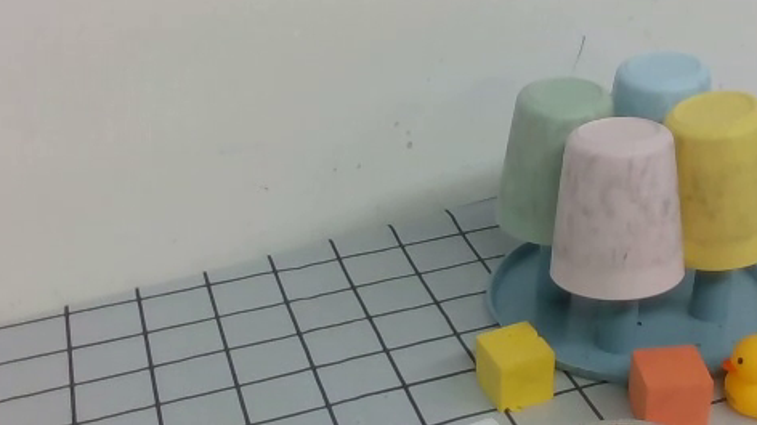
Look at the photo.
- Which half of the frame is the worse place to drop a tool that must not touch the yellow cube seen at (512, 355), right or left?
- right
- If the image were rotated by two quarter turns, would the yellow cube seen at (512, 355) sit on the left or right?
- left
